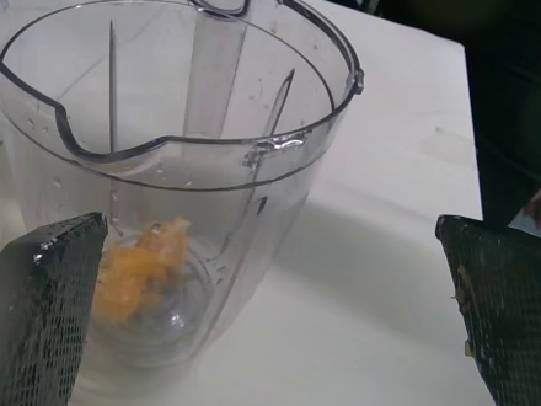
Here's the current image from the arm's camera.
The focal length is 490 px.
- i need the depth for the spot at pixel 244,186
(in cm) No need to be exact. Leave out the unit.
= 14
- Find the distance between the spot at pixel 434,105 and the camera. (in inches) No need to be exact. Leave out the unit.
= 22
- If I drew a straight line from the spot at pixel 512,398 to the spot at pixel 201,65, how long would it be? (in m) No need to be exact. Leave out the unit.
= 0.19
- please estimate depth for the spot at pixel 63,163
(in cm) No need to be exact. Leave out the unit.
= 12
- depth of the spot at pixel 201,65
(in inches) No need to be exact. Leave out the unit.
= 9
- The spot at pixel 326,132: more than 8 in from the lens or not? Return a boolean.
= False
